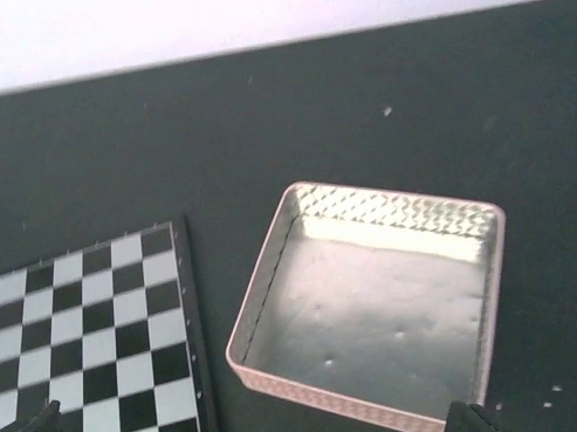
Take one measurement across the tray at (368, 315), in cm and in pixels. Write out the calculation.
True span ≈ 18.0 cm
Edges: (344, 415), (404, 194)
Span in pixels = √((404 − 344)² + (415 − 194)²) = 229 px
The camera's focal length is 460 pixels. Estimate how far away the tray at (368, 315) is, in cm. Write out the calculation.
Depth = focal length × true span / span in pixels = 460 × 18.0 / 229 = 36.2 cm
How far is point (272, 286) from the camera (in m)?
0.405
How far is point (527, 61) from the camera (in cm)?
46.9
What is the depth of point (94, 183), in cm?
53.4
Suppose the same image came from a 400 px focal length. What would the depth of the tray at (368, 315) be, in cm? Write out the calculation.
Depth = focal length × true span / span in pixels = 400 × 18.0 / 229 = 31.4 cm
